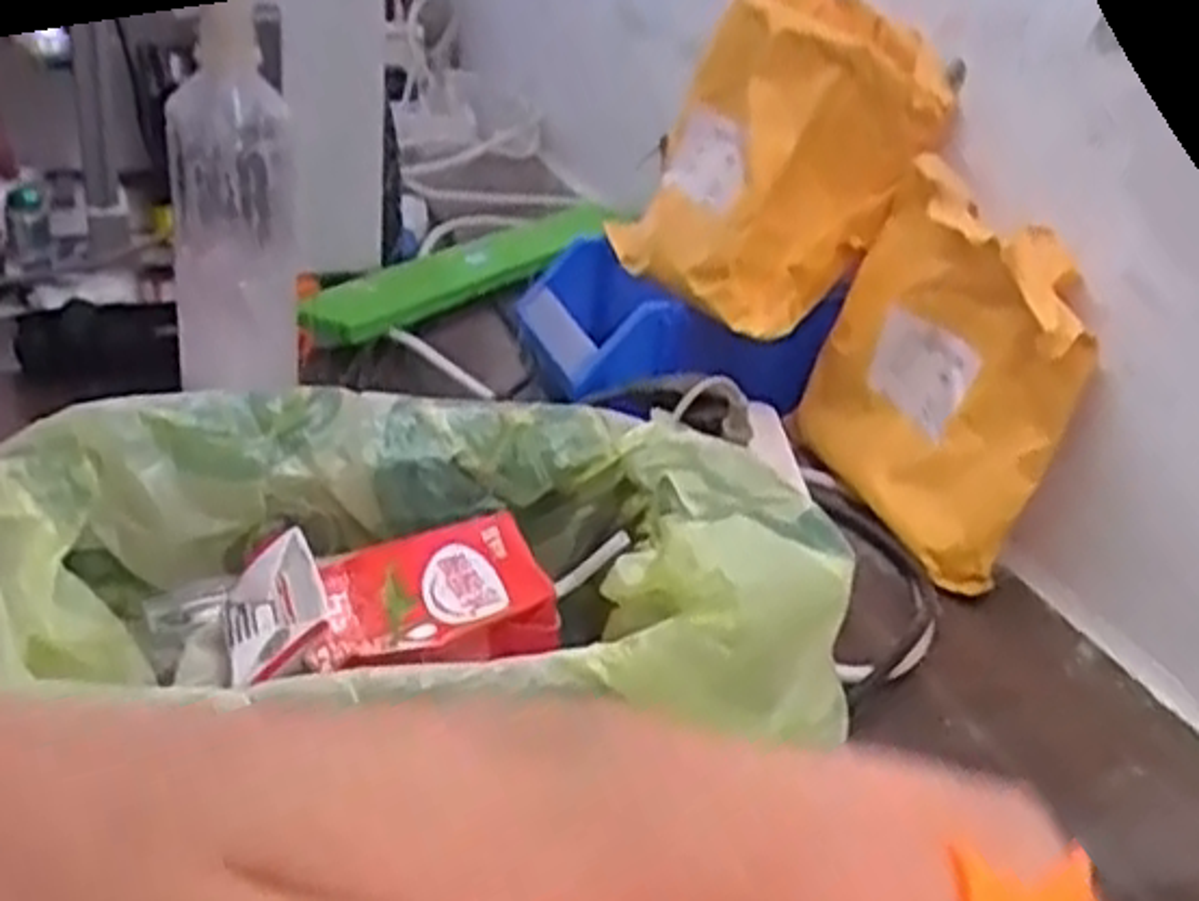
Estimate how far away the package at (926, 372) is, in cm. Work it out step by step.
Edge pixels: (1051, 230), (904, 542)
Actual size ≈ 17.5 cm
Size in pixels = sqrt((1051 - 904)^2 + (542 - 230)^2) = 345 px
Focal length ≈ 1250 px
Distance from the camera = focal length * actual size / size in pixels = 1250 * 17.5 / 345 = 63.4 cm
